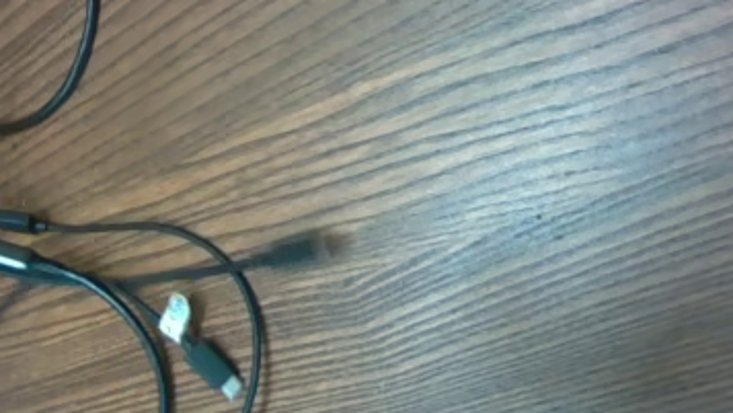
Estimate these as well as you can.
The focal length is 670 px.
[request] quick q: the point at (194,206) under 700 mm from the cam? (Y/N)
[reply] Y
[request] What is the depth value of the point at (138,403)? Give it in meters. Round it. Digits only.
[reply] 0.30
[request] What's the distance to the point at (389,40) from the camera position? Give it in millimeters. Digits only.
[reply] 268
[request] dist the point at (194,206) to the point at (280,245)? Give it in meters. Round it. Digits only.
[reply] 0.05
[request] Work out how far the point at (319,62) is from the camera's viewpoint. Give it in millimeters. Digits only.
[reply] 277
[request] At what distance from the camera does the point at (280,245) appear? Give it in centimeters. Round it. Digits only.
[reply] 28
